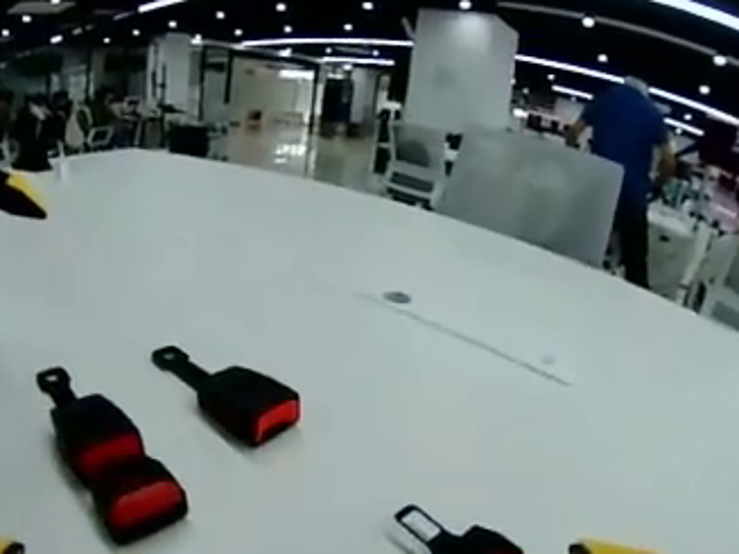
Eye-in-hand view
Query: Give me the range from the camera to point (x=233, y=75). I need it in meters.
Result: Point (x=233, y=75) has a depth from the camera of 6.06 m.
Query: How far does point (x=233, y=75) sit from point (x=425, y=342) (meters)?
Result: The straight-line distance between point (x=425, y=342) and point (x=233, y=75) is 6.53 m.
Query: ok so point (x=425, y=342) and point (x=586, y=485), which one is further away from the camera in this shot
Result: Of the pair point (x=425, y=342) and point (x=586, y=485), the one farther out is point (x=425, y=342).
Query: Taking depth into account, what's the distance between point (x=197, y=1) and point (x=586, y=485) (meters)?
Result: The distance from point (x=197, y=1) to point (x=586, y=485) is 7.26 m.
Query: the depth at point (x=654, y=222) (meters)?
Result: Measured from the camera, point (x=654, y=222) is 2.47 m away.
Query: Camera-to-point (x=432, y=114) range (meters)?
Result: From the lens, point (x=432, y=114) is about 5.52 m away.
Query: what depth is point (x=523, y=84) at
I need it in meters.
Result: Looking through the camera, point (x=523, y=84) is about 6.40 m away.
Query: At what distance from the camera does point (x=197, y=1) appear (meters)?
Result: Along the camera's viewing axis, point (x=197, y=1) is 5.73 m out.
